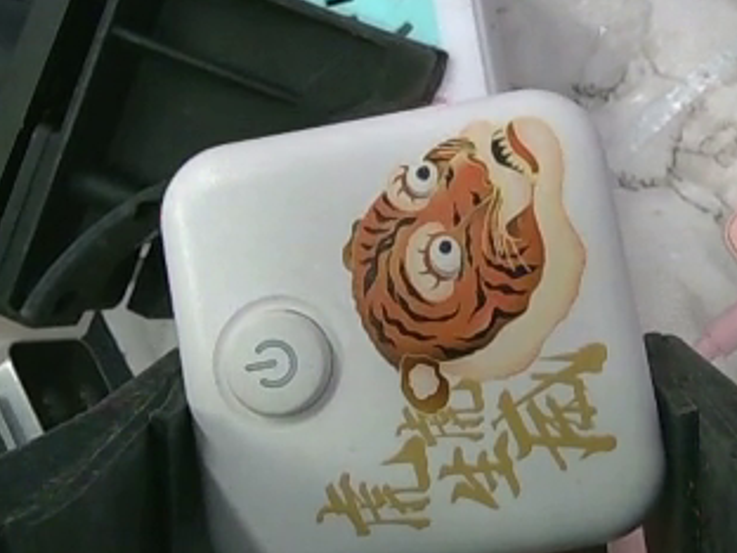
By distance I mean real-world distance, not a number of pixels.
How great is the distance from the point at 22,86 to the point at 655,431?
19.2 cm

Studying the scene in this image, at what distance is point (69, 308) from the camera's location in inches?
9.63

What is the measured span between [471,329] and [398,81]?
5.13 inches

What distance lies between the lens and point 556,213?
107mm

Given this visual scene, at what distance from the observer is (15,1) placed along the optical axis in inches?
10.72

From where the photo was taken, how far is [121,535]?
9.7 cm

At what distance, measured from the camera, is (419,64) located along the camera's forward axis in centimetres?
22.5

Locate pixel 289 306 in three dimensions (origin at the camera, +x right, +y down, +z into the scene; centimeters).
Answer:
(-0.9, 0.3, 11.1)

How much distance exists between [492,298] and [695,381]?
1.10 inches

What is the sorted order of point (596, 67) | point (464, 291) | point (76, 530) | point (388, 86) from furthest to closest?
point (596, 67) > point (388, 86) > point (464, 291) > point (76, 530)

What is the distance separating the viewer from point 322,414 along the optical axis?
4.38 inches

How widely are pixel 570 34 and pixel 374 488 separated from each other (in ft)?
0.77

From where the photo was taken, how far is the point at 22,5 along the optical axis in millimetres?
270

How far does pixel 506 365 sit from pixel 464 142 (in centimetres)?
2.7

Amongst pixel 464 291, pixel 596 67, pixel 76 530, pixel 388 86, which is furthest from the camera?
pixel 596 67

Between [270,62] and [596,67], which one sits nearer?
[270,62]

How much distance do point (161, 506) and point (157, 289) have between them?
0.617 feet

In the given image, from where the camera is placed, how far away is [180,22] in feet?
0.79

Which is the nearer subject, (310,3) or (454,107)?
(454,107)

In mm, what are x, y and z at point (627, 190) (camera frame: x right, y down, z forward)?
(83, -28, 290)

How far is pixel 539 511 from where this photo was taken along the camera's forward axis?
0.358ft

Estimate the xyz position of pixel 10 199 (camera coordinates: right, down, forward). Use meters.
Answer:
(-0.087, -0.019, 0.239)

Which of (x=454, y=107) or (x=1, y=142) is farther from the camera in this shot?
(x=1, y=142)
